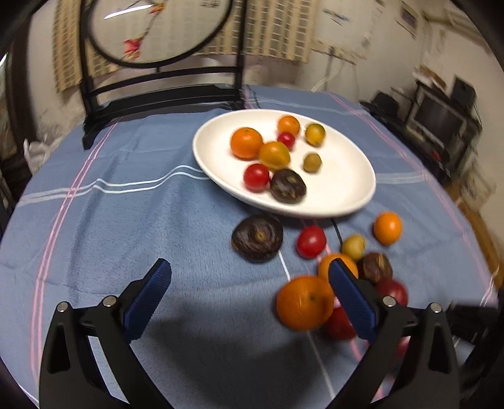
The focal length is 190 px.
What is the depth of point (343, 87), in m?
0.999
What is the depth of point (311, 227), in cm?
17.2
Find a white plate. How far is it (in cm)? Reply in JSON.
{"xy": [343, 185], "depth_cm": 24.6}
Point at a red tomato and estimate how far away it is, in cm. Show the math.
Position in the image: (256, 176)
Edges: (256, 163), (256, 192)
Size in pixels = 192 − 163 = 29 px
True size ≈ 3.0 cm
Distance from the camera = focal length × true size ÷ size in pixels = 190 × 3.0 ÷ 29 = 19.7 cm
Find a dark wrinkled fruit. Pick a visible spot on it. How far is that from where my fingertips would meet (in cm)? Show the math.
Where the fingertips would meet: at (248, 257), depth ≈ 13.1 cm
Dark wrinkled fruit: at (258, 238), depth ≈ 16.3 cm
Ahead = object depth − fingertip depth = 16.3 − 13.1 = 3.2 cm
Right of the fingertips ≈ 0.8 cm
Down from the fingertips ≈ -0.8 cm
Distance = √(ahead² + right² + down²) = √(3.2² + 0.8² + (-0.8)²) = 3.4 cm
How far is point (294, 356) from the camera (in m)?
0.112
